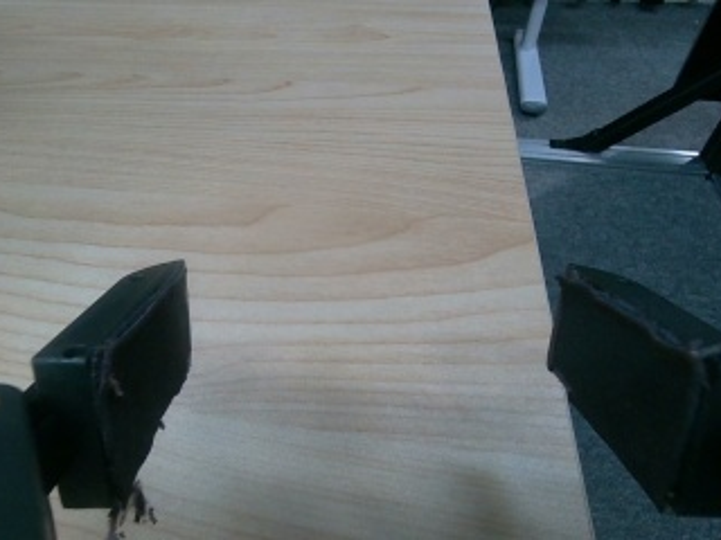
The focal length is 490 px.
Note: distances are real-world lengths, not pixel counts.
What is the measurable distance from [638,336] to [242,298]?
4.33 inches

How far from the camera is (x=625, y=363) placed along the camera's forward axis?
7.8cm

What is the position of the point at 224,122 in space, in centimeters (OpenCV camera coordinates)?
(-6.3, -6.8, 22.2)

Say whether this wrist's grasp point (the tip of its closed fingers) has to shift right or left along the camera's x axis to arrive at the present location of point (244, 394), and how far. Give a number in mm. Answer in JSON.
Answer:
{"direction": "left", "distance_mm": 31}

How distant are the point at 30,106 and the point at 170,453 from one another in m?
0.206

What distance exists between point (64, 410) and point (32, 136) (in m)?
0.205

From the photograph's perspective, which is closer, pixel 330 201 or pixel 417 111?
pixel 330 201

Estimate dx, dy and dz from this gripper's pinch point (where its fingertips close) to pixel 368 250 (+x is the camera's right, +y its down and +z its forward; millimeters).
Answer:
(3, -13, 55)

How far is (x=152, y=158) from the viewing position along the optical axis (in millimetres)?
202

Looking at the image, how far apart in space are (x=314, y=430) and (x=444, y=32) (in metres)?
0.256

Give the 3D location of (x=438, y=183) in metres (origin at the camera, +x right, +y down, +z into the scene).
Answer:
(0.030, -0.034, 0.194)

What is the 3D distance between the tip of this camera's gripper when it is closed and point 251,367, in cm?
4.3

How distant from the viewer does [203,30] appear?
0.967 feet

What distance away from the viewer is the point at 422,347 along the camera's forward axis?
14.2 cm

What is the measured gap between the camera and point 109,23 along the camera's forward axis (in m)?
0.302

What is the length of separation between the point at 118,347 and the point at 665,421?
7.6cm

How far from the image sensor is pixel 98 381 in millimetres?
61

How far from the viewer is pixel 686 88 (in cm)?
110.4

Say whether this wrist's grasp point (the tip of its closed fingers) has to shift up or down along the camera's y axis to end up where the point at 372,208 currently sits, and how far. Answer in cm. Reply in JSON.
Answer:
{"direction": "up", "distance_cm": 2.9}

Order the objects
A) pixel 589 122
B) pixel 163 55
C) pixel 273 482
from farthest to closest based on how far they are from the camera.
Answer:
1. pixel 589 122
2. pixel 163 55
3. pixel 273 482

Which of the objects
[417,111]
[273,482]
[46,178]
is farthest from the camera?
[417,111]

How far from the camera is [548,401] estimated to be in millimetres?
132

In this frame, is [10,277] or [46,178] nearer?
[10,277]

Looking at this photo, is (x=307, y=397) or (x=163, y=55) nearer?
(x=307, y=397)

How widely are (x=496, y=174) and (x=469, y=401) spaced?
0.335 ft

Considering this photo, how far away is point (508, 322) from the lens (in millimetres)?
149

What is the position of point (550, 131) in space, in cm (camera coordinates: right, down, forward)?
(49.4, -36.2, 131.9)
